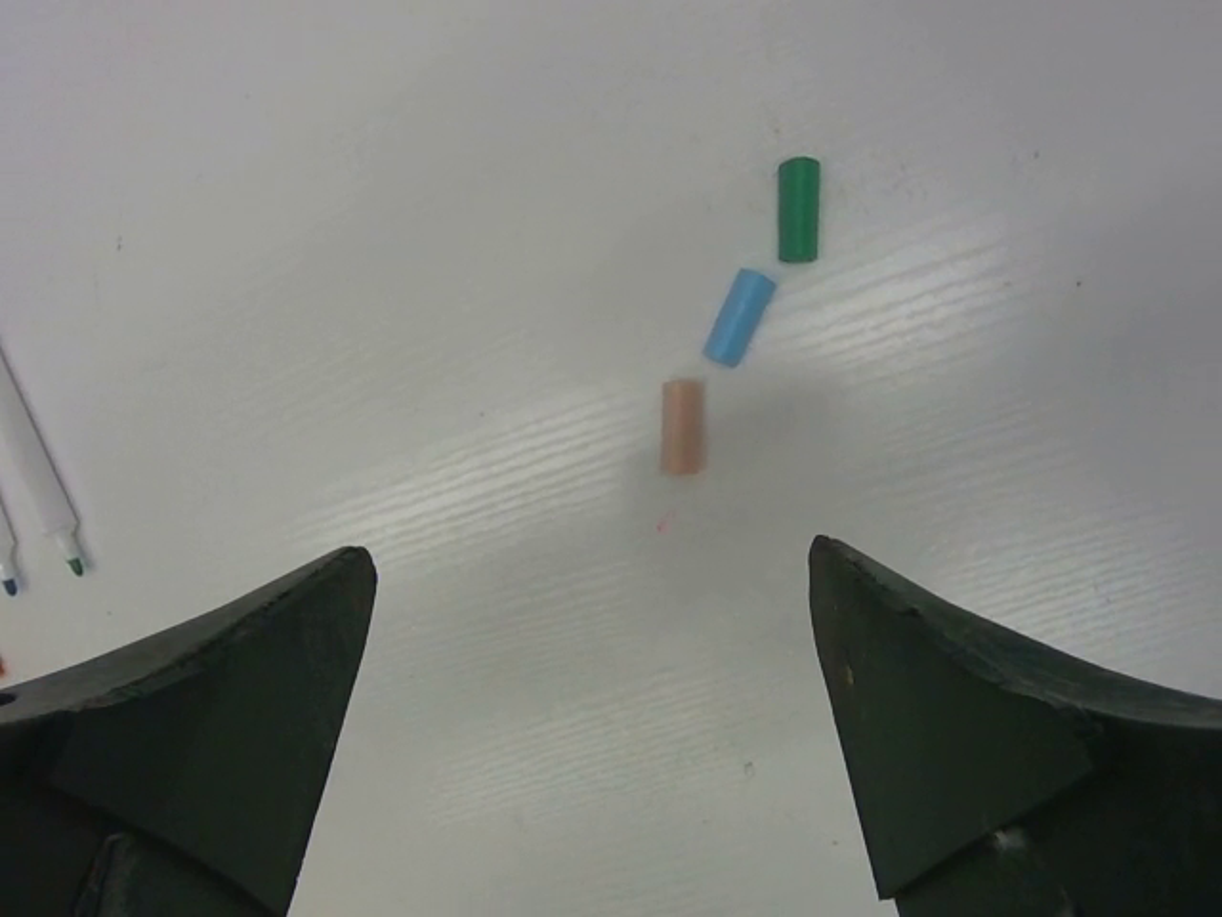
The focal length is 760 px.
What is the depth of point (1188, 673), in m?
0.228
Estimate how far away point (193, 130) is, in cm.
28.2
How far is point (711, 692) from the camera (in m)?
0.259
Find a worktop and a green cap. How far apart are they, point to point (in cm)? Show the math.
Worktop: pixel (384, 287), depth ≈ 27.1 cm
Green cap: pixel (800, 209), depth ≈ 23.3 cm
Gap across the image ≈ 14.1 cm
Depth gap = 27.1 − 23.3 = 3.8 cm
Total distance = √(gap across the image² + depth gap²) = √(14.1² + 3.8²) = 14.6 cm
